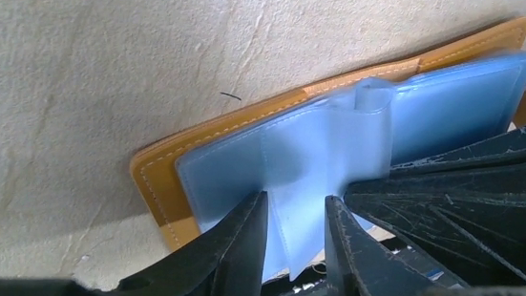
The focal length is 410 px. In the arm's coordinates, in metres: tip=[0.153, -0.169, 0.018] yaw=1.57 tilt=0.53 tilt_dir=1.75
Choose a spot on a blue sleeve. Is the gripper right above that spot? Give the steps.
Blue sleeve: at (306, 155)
Where the gripper would land: (285, 187)
Gap right in the picture ≈ 0.010 m
Gap up in the picture ≈ 0.012 m
Picture right, in the arm's axes = (cos(yaw), sin(yaw)) = (cos(1.57), sin(1.57)) = (0.001, 1.000)
Picture up, in the arm's axes = (-sin(yaw), cos(yaw)) = (-1.000, 0.001)
Move = gap right × picture right + gap up × picture up = 0.010 × (0.001, 1.000) + 0.012 × (-1.000, 0.001) = (-0.012, 0.010) m
Target = tip + move = (0.153, -0.169) + (-0.012, 0.010) = (0.141, -0.159) m
Length of the move = √((-0.012)² + 0.010²) = 0.016 m
Lined up (within 0.02 m)? 0.016 < 0.02, so yes
